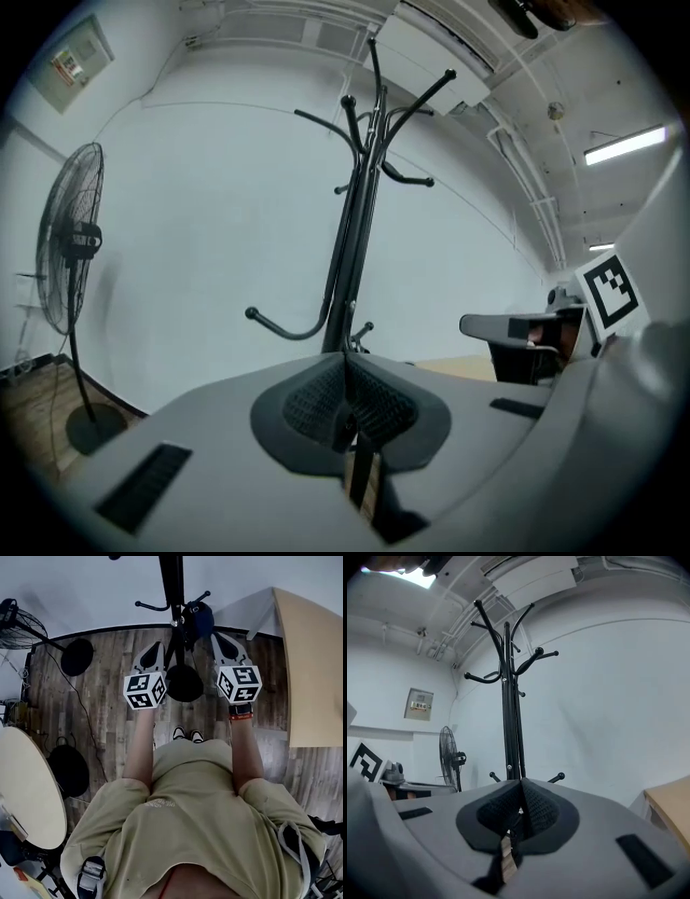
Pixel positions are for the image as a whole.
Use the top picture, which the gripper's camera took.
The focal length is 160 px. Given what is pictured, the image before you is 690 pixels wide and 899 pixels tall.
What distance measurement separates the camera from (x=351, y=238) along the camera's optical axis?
25.1 centimetres

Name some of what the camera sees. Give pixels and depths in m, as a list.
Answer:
- coat rack (363, 214): 0.256 m

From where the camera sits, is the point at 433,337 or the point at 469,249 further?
the point at 469,249

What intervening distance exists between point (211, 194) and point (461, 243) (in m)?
1.896

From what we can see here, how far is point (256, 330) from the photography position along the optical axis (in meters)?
0.681

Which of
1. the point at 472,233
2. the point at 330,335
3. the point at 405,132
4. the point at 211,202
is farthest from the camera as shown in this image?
the point at 472,233

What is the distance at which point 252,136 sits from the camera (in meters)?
0.710

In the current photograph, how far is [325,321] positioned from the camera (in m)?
0.249

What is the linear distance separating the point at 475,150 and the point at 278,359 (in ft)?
11.774

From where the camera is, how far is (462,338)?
4.228 ft

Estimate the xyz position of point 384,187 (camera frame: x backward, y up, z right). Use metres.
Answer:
(-1.025, 0.599, 0.247)

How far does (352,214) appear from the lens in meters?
0.258

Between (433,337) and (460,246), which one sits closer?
(433,337)

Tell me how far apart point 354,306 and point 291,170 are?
0.891m

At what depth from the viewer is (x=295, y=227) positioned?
778mm

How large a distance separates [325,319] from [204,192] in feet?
3.072

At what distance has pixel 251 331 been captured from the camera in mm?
673

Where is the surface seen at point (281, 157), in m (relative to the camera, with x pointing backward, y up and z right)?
(-0.765, 0.665, -0.380)
